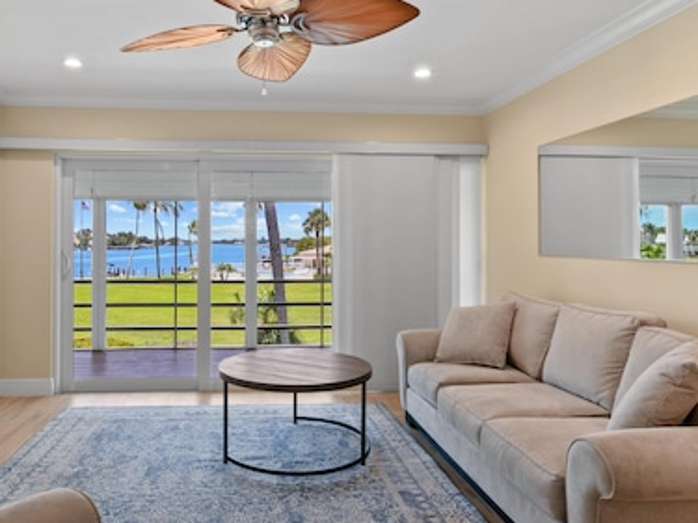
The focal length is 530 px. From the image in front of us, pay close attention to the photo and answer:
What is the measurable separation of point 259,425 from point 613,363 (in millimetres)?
2106

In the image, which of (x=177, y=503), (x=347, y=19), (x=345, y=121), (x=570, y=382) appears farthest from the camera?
(x=345, y=121)

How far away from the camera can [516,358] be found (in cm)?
355

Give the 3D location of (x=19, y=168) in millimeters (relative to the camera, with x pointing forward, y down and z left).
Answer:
(3919, -763, 2708)

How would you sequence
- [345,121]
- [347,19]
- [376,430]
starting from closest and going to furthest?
[347,19], [376,430], [345,121]

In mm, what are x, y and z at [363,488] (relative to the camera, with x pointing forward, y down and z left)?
(2765, 1147, -52)

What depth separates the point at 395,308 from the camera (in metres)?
4.67

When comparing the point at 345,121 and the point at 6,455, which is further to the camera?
the point at 345,121

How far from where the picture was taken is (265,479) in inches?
110

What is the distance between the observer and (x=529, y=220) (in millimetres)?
4220

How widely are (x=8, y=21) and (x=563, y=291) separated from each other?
12.6 ft

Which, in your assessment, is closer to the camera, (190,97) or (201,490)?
(201,490)

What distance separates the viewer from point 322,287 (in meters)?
4.81

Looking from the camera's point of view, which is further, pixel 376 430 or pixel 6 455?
pixel 376 430

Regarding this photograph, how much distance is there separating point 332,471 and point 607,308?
6.28 ft

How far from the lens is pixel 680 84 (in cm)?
281

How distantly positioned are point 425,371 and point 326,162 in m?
2.09

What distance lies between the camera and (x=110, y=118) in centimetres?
406

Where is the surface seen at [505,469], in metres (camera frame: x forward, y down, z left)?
(2.34, 0.86, -0.62)

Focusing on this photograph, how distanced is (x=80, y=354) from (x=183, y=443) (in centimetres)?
190

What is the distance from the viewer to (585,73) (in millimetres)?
3496

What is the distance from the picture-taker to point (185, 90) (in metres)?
3.93

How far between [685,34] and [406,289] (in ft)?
8.49
